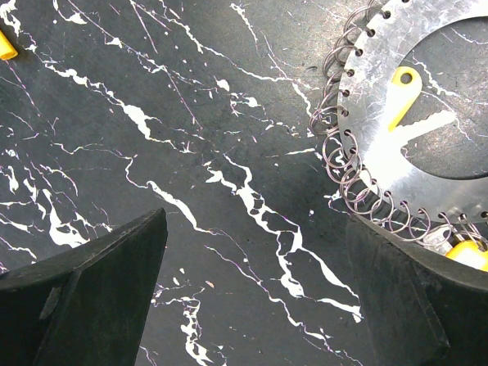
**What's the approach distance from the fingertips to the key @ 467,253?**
0.007 m

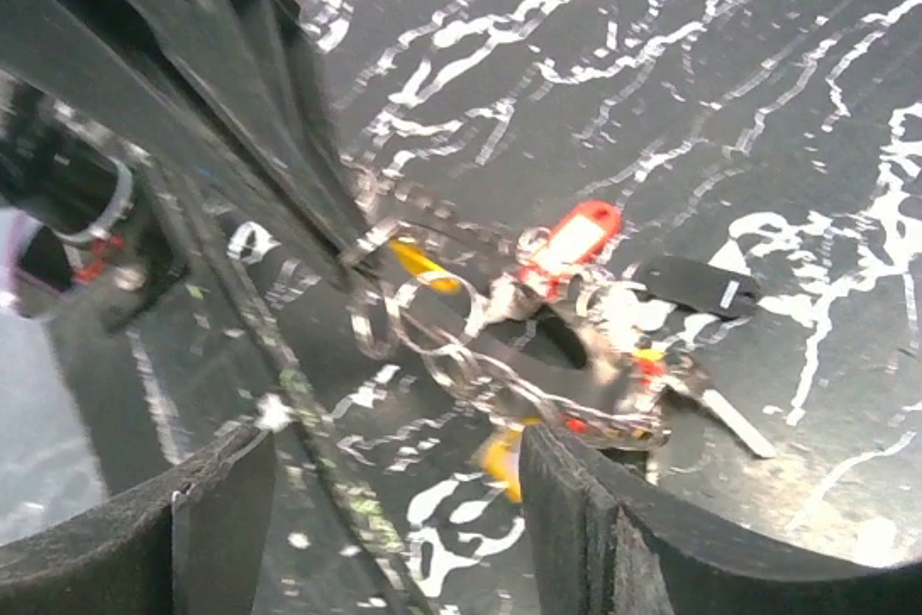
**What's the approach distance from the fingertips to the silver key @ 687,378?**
0.074 m

